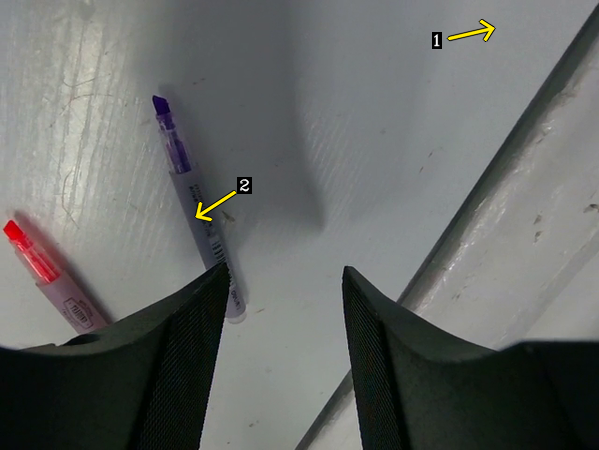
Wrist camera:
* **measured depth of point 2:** 14 centimetres
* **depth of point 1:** 14 centimetres
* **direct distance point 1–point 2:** 13 centimetres
